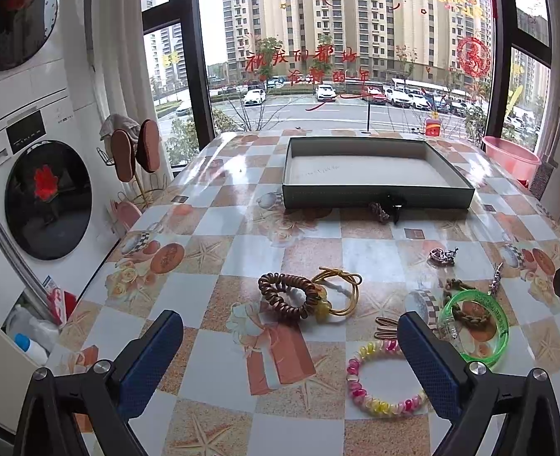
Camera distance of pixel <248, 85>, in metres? Around 1.21 metres.
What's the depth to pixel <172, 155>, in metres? I'd estimate 1.56 metres.
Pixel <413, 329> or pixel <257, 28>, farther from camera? It's pixel <257, 28>.
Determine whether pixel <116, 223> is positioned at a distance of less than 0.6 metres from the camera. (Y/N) N
